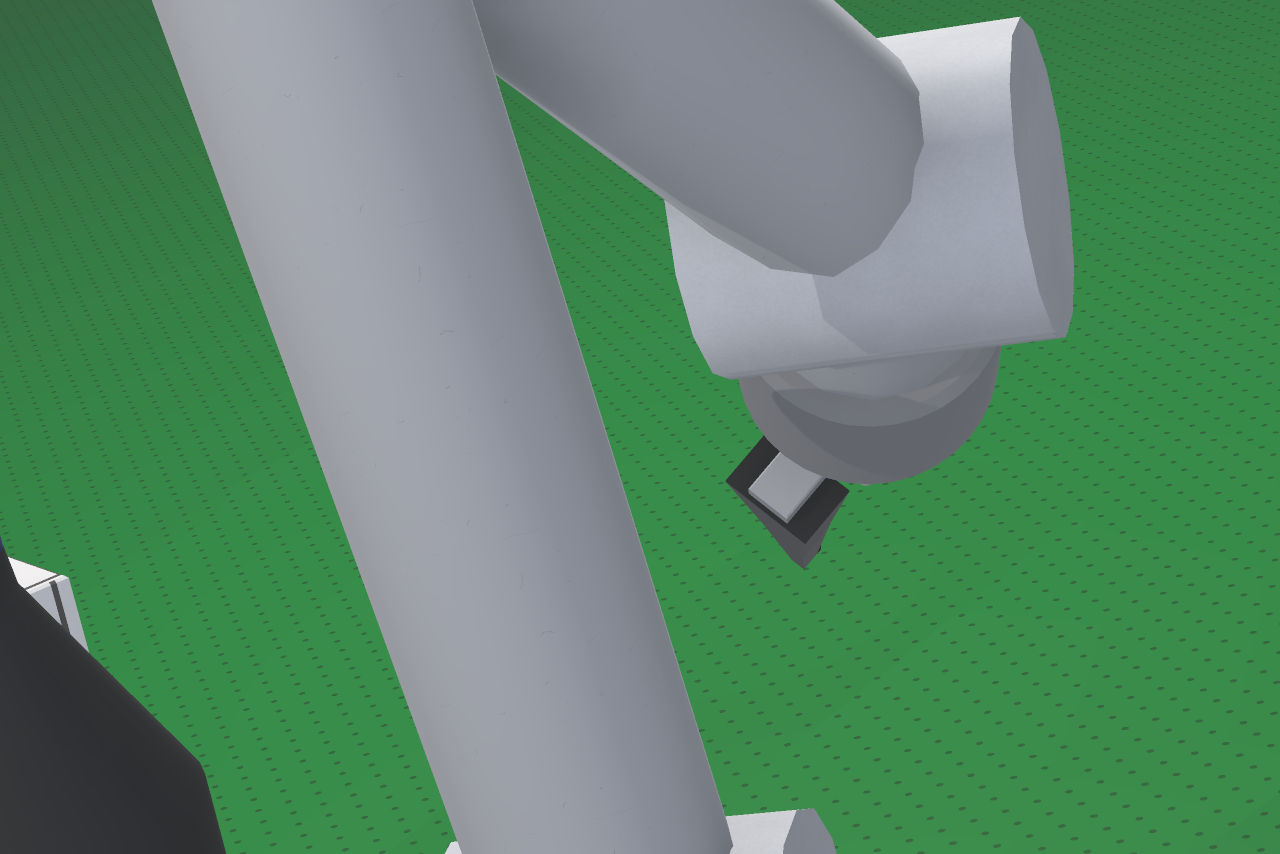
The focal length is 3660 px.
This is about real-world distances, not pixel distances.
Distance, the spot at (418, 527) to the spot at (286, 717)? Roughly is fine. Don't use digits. seventy-two centimetres
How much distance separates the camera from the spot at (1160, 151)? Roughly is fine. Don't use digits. one hundred ninety-eight centimetres
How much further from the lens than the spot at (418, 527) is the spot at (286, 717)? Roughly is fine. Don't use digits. seventy-one centimetres
